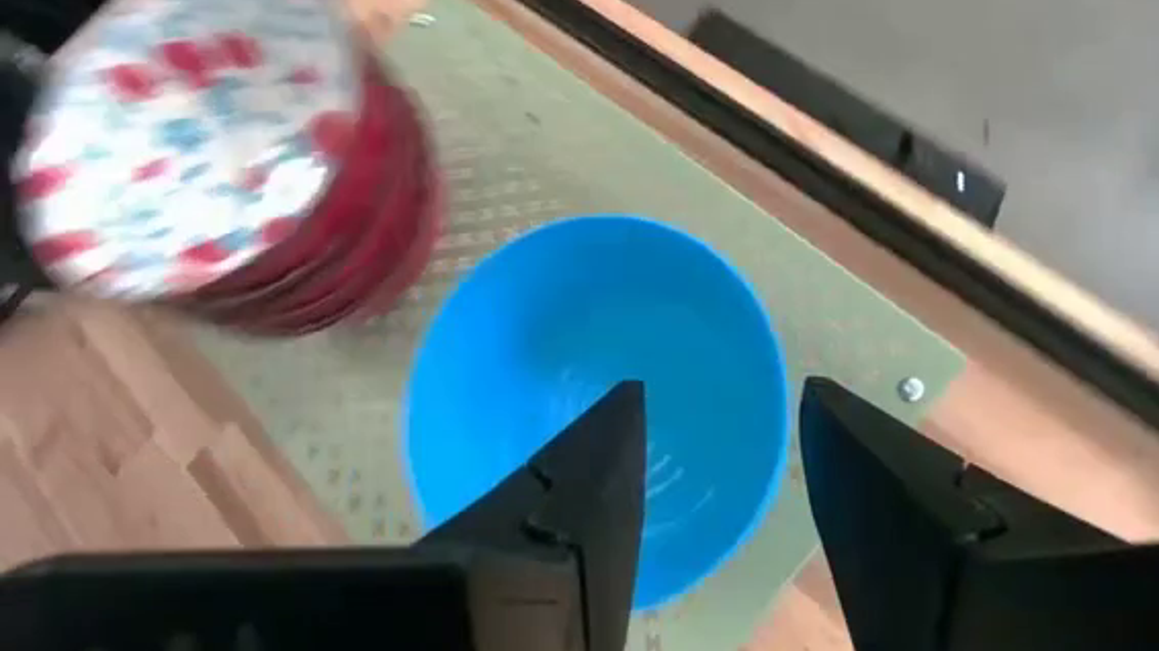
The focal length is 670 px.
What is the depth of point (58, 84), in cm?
22.5
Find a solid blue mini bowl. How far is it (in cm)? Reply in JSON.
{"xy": [603, 304], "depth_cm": 24.1}
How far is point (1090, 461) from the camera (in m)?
0.35
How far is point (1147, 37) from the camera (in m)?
1.21
